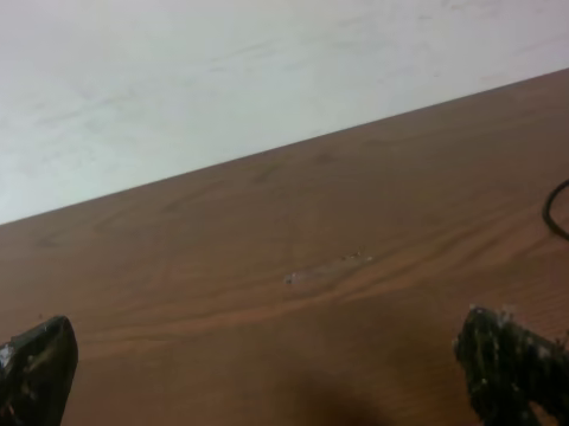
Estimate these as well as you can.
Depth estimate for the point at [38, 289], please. 43.4 cm
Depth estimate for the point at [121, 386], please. 29.7 cm
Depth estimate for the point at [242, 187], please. 52.9 cm
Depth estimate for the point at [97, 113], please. 55.3 cm
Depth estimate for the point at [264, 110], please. 58.2 cm
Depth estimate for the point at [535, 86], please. 57.7 cm
